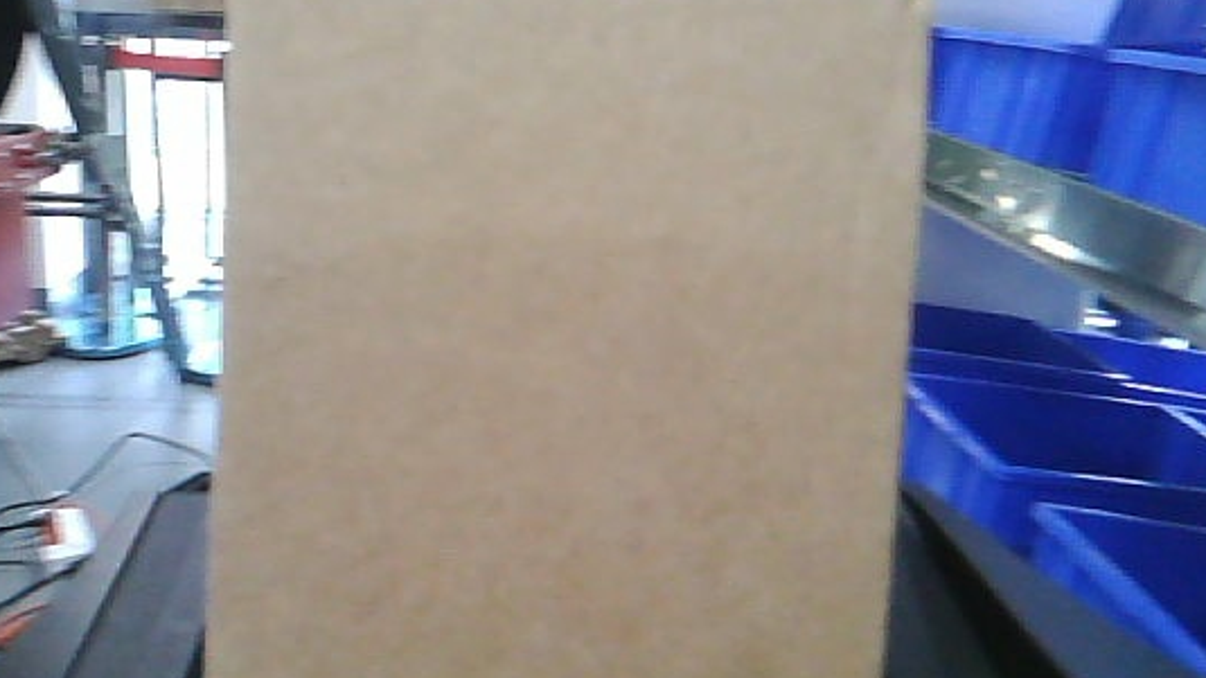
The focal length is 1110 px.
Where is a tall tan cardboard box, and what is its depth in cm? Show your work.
Position in the image: (580, 12)
Opposite edges: (230, 282), (903, 304)
Size in the image = sqrt((903 - 230)^2 + (304 - 282)^2) = 673 px
Actual size: about 4.6 cm
Distance = focal length * actual size / size in the image = 1110 * 4.6 / 673 = 7.6 cm
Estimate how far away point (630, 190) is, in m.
0.073
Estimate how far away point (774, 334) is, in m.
0.075
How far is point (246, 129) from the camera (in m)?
0.074
